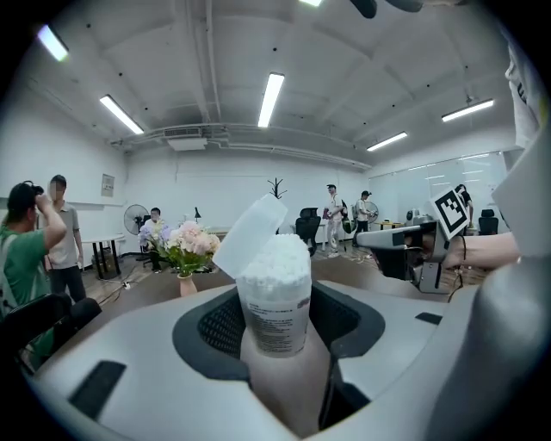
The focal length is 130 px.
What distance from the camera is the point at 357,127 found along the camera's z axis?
2.944m

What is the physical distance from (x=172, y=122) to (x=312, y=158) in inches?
144.84

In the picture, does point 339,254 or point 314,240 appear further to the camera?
point 339,254

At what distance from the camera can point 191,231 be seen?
31.1 centimetres

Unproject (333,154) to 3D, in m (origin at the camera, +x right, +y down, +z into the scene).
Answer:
(1.772, -1.991, 3.598)

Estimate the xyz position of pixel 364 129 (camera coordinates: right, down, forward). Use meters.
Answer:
(2.611, -2.644, 2.961)

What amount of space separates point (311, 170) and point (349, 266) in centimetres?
348.4

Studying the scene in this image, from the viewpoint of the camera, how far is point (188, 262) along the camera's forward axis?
298mm

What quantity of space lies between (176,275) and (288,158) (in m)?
3.633

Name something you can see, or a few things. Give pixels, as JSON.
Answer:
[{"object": "clear container", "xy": [273, 298]}]

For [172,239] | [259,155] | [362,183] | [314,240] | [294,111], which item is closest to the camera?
[172,239]

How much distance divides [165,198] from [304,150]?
3.644 metres

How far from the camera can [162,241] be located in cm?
28.9

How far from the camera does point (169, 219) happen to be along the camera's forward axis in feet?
8.720

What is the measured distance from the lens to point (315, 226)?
2021mm

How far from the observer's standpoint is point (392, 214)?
327.1cm

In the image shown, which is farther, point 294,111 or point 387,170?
point 387,170

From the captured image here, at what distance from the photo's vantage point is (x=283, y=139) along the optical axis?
10.573 ft
